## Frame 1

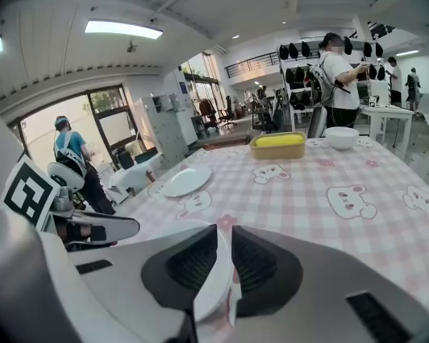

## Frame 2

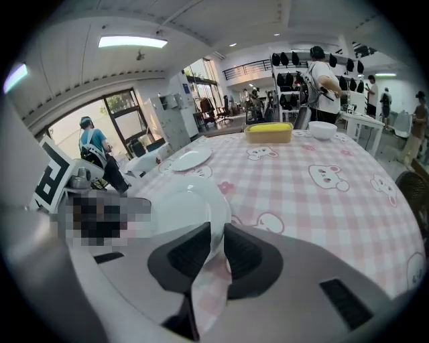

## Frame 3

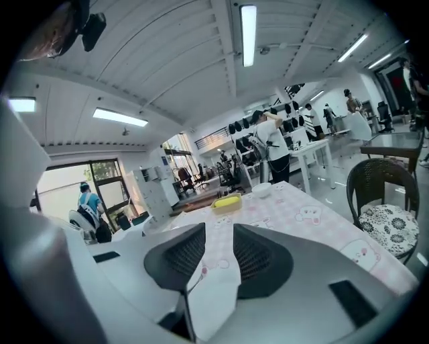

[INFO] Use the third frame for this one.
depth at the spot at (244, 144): 242 centimeters.
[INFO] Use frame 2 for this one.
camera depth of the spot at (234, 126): 341 centimeters.
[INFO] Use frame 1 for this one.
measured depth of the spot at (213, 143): 328 centimeters.
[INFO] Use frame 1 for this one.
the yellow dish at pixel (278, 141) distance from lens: 31 centimeters.
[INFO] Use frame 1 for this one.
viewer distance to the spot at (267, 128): 228 centimeters.
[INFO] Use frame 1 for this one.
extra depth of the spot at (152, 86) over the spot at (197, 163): 247 centimeters.
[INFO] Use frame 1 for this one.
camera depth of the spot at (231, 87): 549 centimeters.
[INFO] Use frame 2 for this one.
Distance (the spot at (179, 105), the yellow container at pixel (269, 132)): 355 centimeters.
